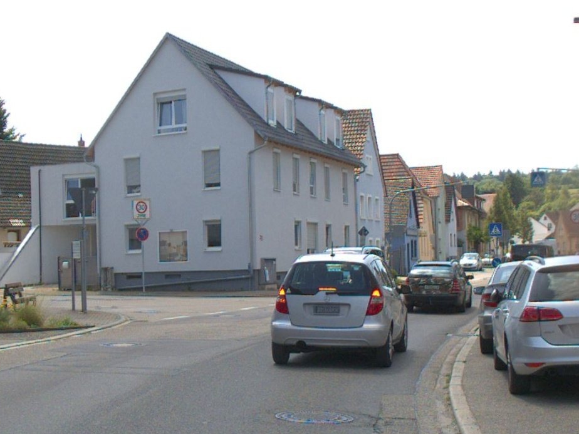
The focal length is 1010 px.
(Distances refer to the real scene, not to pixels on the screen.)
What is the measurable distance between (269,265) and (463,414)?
35206 mm

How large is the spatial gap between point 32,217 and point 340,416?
49.5 m

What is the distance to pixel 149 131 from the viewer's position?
47.3 m

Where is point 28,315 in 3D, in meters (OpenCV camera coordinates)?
(-5.49, 1.98, 20.88)

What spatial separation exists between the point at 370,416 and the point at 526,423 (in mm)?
1544

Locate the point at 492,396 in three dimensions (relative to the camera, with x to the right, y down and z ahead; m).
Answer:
(2.23, 1.88, 11.28)

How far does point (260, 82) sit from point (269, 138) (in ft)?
11.5

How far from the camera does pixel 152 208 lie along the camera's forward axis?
4518 centimetres

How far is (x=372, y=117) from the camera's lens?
64.5 m

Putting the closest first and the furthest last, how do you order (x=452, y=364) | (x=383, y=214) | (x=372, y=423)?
(x=372, y=423)
(x=452, y=364)
(x=383, y=214)

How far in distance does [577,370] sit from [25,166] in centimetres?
6276

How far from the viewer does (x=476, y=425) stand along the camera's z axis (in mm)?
9579

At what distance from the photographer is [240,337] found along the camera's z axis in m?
19.5

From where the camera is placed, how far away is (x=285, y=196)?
4819 cm

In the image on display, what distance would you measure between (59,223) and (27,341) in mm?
39885

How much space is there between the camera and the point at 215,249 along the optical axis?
45.5 m

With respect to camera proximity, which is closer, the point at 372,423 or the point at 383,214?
the point at 372,423

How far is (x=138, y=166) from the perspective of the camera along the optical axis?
156 ft

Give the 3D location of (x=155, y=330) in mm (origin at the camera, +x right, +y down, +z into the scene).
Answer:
(-2845, 2292, 21228)

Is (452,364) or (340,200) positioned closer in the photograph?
(452,364)

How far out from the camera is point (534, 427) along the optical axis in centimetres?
935

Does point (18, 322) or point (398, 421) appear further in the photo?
point (18, 322)

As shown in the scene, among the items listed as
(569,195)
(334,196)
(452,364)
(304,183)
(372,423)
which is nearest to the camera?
(372,423)
